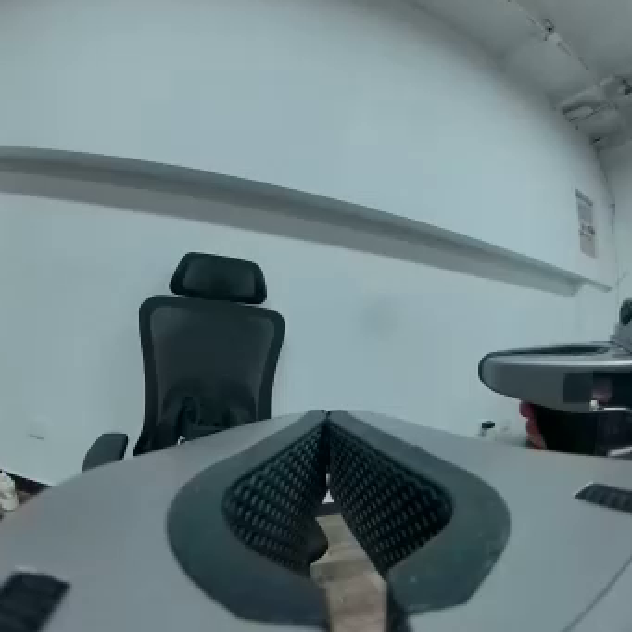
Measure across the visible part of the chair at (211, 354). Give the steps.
Physical span ~ 47.2 cm
Opposite edges: (141, 352), (277, 357)
Apparent span = sqrt((277 - 141)**2 + (357 - 352)**2) = 136 px
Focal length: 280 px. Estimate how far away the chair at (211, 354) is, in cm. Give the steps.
Distance = focal length * physical span / apparent span = 280 * 47.2 / 136 = 97.2 cm
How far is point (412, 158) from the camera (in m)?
1.217
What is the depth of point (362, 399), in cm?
118.6
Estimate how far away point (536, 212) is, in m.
1.548
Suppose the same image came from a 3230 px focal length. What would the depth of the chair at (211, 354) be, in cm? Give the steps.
Distance = focal length * physical span / apparent span = 3230 * 47.2 / 136 = 1121.0 cm
